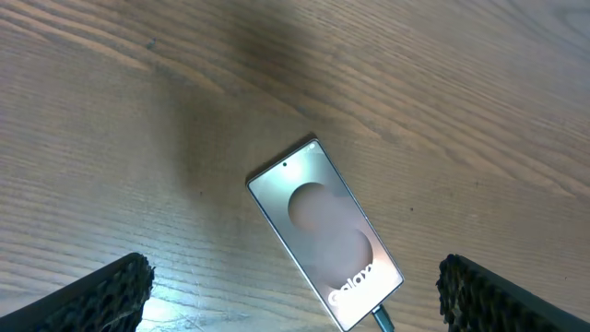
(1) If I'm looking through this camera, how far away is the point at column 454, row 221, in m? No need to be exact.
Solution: ~0.32 meters
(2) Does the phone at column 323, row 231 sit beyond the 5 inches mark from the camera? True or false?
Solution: true
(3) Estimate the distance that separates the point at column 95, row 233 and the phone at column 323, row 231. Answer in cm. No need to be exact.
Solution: ~18 centimeters
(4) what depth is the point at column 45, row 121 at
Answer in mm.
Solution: ~222 millimeters
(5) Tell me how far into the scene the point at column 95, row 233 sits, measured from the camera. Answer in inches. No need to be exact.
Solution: ~9 inches
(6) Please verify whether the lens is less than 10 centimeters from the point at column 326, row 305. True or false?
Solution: false
